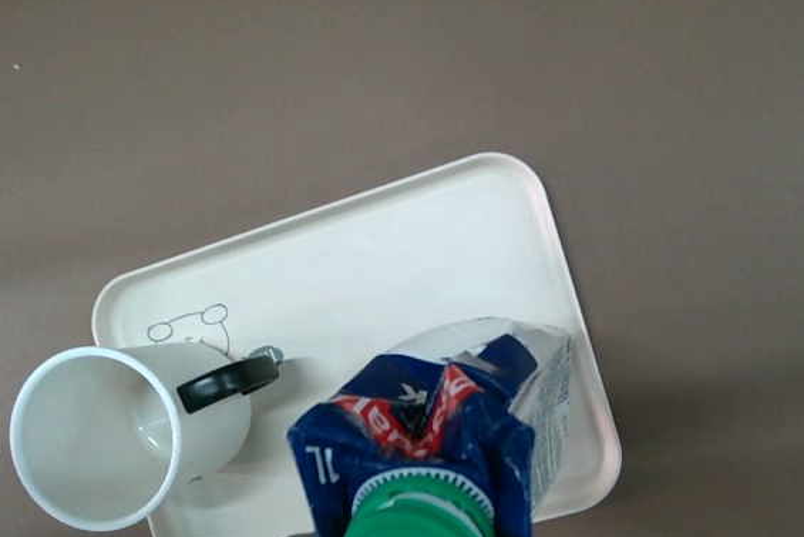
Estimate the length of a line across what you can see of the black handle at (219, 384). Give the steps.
Physical size ≈ 5.4 cm
Edges: (181, 398), (276, 366)
Size in pixels = √((276 − 181)² + (398 − 366)²) = 100 px
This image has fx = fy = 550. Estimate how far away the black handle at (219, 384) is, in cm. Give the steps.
Depth = focal length × physical size / size in pixels = 550 × 5.4 / 100 = 29.7 cm
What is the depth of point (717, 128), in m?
0.321
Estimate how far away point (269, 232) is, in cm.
35.5
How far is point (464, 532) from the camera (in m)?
0.094
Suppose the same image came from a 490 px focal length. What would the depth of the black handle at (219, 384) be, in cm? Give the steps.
Depth = focal length × physical size / size in pixels = 490 × 5.4 / 100 = 26.5 cm
